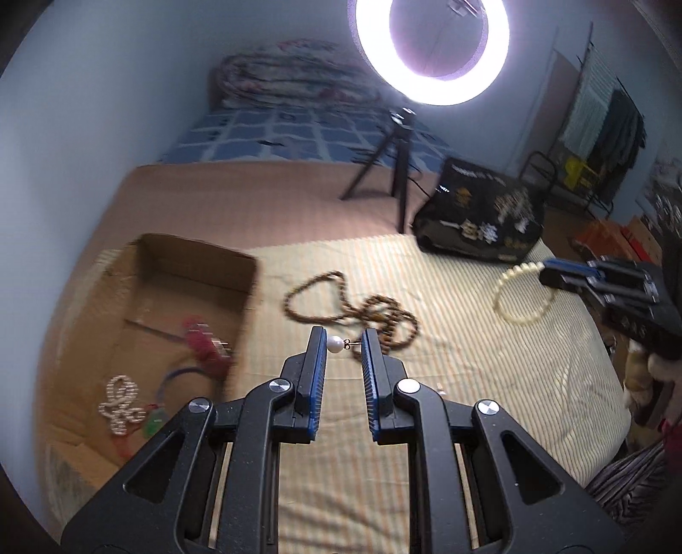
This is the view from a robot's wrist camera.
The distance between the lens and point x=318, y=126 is 779 mm.
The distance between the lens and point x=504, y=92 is 1303 mm.
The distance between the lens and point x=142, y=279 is 252 mm.
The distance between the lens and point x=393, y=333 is 287 mm.
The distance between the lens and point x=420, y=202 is 500 mm.
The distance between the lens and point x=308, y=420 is 67 mm.
